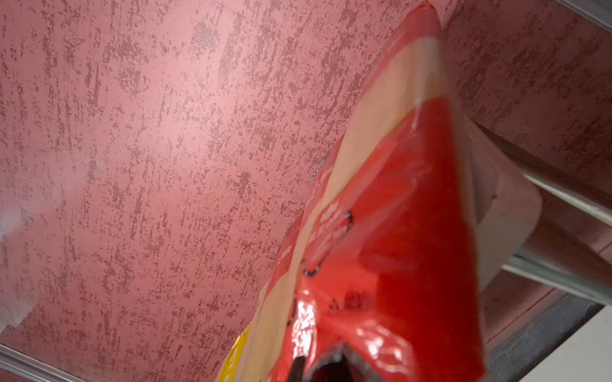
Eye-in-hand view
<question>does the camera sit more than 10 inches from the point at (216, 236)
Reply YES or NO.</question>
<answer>YES</answer>
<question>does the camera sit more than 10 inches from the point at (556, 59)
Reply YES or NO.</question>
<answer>YES</answer>
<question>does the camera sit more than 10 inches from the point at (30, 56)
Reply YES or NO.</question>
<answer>YES</answer>
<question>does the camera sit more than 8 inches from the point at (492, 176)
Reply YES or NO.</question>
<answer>NO</answer>
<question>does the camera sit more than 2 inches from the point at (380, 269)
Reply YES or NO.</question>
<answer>YES</answer>
